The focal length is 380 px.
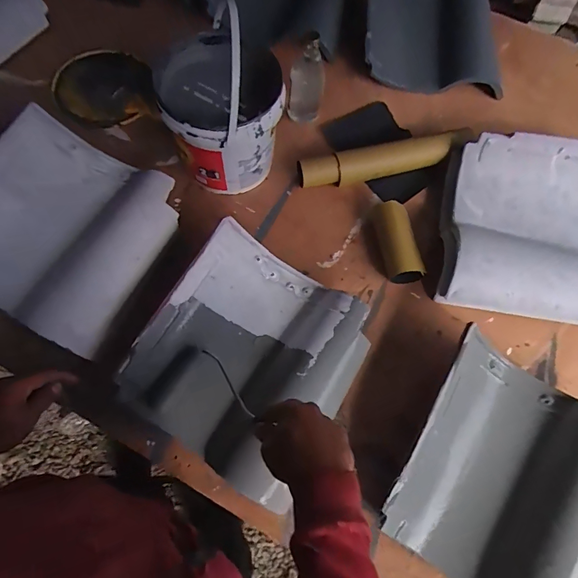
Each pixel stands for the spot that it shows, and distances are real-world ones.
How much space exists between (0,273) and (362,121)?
27.82 inches

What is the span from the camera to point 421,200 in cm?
72.2

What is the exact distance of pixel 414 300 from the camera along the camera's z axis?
2.198ft

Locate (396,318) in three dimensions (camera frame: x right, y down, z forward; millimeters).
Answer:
(184, 51, 659)

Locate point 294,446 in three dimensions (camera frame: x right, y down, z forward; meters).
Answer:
(0.006, 0.158, 0.385)

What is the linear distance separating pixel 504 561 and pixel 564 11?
152.2 centimetres

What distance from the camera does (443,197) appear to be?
28.26 inches

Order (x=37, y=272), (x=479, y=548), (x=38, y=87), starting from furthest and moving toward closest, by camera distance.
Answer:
1. (x=38, y=87)
2. (x=37, y=272)
3. (x=479, y=548)

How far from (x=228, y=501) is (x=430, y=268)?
0.495 meters

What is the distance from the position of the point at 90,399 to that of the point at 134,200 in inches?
13.22

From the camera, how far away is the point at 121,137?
0.748 meters

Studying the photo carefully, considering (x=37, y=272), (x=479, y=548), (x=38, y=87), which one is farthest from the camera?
(x=38, y=87)

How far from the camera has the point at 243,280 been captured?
629mm

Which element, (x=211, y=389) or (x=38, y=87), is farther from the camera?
(x=38, y=87)

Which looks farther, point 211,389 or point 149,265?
point 149,265

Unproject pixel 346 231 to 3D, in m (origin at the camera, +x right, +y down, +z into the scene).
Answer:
(0.107, -0.107, 0.706)

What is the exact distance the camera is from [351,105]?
0.801 metres

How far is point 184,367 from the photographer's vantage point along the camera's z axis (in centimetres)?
57.1

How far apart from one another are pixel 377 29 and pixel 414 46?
0.130 meters

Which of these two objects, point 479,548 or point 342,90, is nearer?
point 479,548

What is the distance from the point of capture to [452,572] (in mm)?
526

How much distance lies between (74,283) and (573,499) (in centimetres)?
80.1

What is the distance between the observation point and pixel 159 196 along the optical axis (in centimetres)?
65.0
